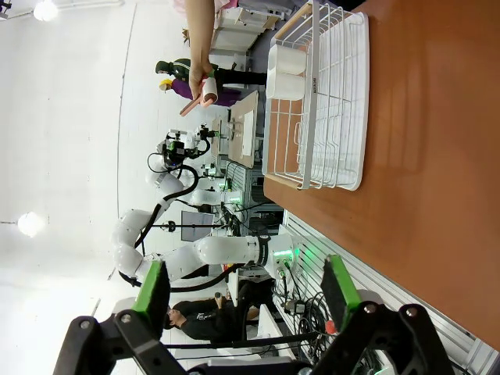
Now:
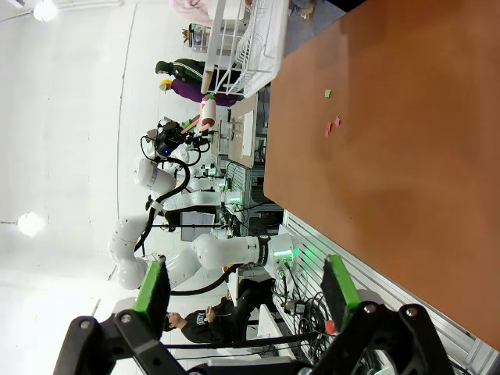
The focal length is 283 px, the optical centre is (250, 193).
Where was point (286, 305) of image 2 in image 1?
[286, 305]
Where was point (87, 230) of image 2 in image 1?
[87, 230]
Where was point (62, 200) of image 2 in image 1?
[62, 200]
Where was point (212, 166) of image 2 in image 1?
[212, 165]
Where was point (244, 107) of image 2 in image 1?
[244, 107]
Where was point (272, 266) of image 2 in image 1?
[272, 266]
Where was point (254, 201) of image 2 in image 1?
[254, 201]
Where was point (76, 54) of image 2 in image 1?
[76, 54]
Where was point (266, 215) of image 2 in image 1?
[266, 215]
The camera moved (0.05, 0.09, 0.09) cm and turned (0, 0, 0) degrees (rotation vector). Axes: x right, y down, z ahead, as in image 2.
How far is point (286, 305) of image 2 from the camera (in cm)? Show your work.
Same point in image 1: (286, 305)
Lens distortion: too large to triangulate
Depth: about 109.9 cm
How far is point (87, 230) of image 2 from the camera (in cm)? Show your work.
Same point in image 1: (87, 230)
Lens distortion: too large to triangulate
Depth: about 345.2 cm
